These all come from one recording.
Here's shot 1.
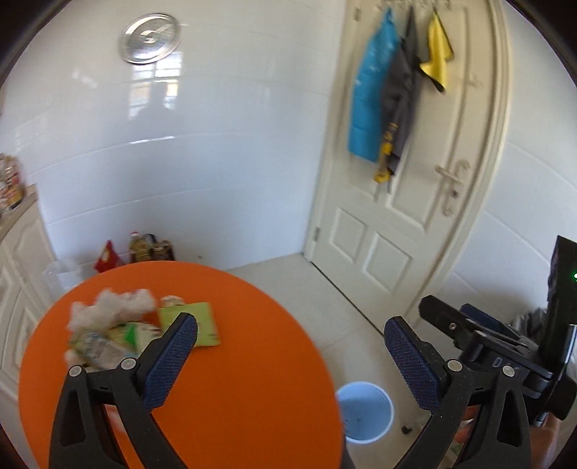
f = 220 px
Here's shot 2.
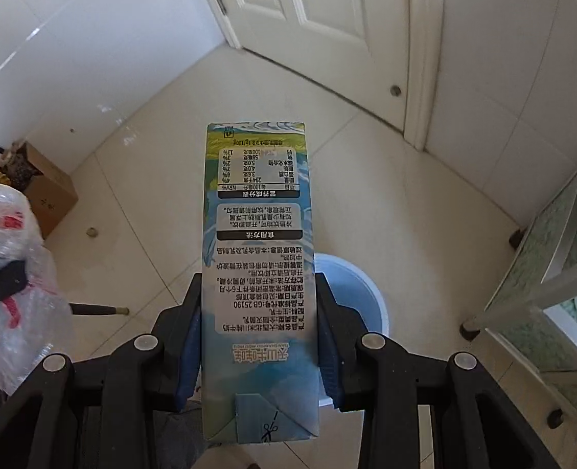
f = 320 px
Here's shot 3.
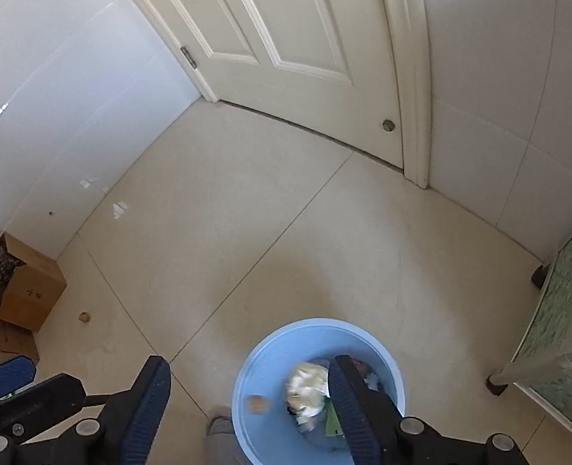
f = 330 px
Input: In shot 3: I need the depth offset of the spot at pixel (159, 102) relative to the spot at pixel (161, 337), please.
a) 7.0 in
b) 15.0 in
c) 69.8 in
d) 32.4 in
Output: b)
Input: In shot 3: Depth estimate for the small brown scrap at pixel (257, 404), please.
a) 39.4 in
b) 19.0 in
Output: b)
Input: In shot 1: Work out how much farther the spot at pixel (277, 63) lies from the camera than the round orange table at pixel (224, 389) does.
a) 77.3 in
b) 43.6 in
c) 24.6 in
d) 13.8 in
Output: c)
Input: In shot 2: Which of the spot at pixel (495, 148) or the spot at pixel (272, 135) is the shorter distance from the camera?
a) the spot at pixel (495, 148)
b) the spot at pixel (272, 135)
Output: b)
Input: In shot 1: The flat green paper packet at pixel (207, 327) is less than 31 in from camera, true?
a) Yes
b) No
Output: a)
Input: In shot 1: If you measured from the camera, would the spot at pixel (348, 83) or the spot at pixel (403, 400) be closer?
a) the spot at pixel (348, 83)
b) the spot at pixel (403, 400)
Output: b)
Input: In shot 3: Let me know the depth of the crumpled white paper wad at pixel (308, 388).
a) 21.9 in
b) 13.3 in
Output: a)
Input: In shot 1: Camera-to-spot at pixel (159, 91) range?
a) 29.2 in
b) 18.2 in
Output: a)
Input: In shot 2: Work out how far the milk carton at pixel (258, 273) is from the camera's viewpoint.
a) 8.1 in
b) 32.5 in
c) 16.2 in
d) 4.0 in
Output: d)
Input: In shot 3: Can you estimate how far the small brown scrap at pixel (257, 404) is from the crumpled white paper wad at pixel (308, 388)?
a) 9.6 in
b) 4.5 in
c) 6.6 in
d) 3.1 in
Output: b)
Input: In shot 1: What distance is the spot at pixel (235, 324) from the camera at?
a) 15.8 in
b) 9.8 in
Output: a)
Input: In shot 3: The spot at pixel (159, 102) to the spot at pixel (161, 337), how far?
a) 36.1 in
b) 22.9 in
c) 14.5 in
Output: a)
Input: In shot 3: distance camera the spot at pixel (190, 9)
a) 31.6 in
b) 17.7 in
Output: a)
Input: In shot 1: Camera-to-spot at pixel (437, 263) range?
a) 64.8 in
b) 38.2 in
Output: b)
